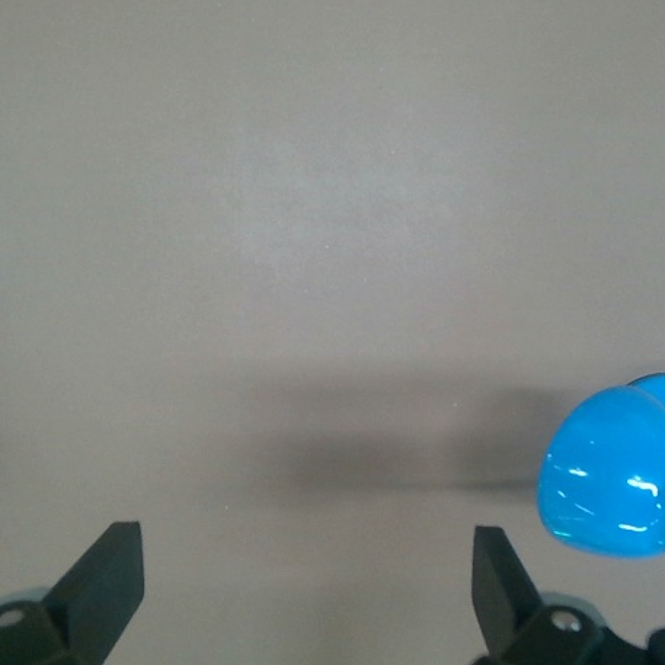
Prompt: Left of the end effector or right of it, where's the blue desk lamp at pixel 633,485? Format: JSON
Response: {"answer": "right"}

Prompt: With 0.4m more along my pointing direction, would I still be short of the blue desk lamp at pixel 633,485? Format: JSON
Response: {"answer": false}

